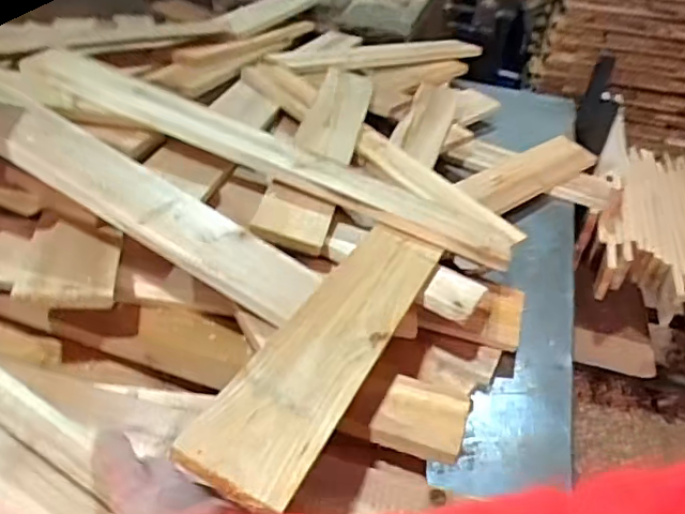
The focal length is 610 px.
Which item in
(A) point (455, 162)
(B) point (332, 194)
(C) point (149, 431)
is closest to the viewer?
(C) point (149, 431)

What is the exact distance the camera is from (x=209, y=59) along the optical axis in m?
0.99

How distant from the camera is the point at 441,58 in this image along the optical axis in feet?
4.16

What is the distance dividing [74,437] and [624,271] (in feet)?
3.52

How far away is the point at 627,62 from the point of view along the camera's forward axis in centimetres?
212.2

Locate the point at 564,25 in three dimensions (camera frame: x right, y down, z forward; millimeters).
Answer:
(739, -771, 2036)

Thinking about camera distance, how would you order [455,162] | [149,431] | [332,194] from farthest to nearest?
[455,162]
[332,194]
[149,431]

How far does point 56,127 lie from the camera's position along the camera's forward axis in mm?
595

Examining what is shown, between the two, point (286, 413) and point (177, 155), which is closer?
point (286, 413)

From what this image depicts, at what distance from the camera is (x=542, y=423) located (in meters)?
0.65

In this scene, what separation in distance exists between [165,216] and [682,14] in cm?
189.3

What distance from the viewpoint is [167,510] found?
1.202 feet

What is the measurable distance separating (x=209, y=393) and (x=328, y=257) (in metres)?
0.20

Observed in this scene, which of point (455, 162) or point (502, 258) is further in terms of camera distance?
point (455, 162)

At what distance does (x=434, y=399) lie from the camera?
0.56 m

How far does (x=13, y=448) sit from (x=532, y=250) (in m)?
0.72

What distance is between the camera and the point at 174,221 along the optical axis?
0.56 meters

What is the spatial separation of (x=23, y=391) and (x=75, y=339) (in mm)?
150

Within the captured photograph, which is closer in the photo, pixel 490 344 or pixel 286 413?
pixel 286 413

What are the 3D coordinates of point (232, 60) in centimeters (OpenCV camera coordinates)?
(-18.2, -32.6, 101.6)

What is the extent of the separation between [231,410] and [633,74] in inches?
84.40

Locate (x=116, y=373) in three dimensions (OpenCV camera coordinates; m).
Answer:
(-0.216, 0.111, 0.583)

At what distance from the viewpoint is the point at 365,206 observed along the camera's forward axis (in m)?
0.68
